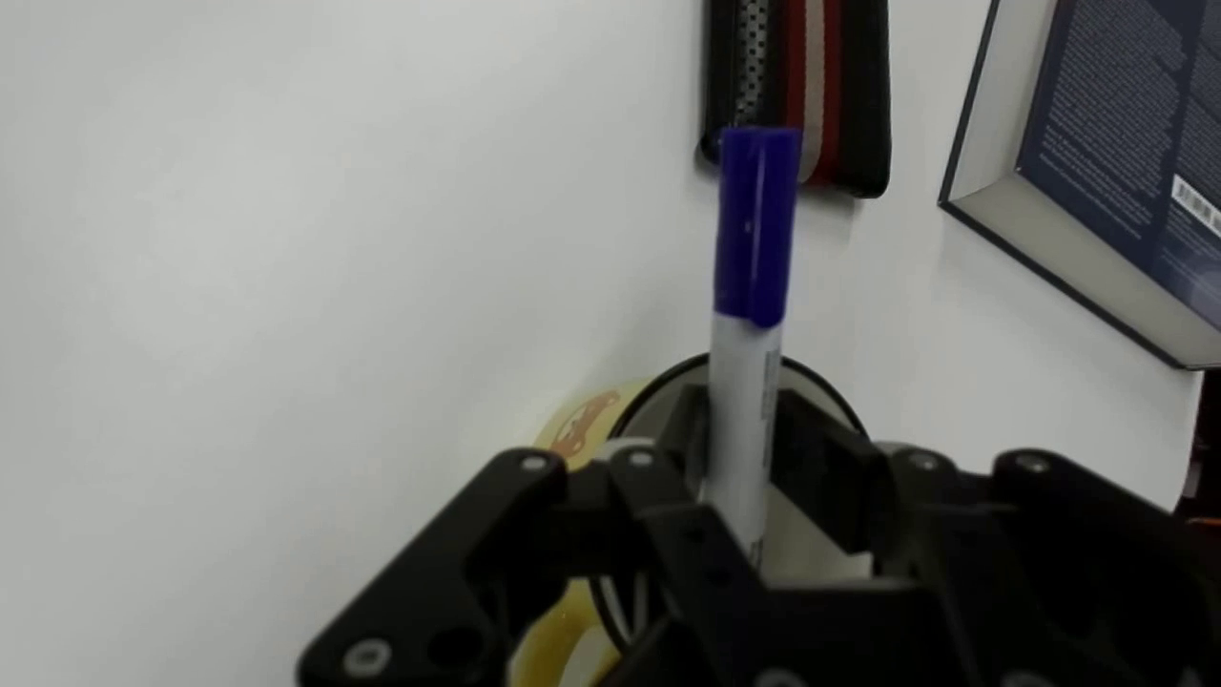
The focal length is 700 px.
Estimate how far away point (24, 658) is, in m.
0.190
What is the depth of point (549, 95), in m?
0.272
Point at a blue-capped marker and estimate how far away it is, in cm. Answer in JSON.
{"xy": [760, 151], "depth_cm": 12.8}
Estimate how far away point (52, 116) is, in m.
0.207
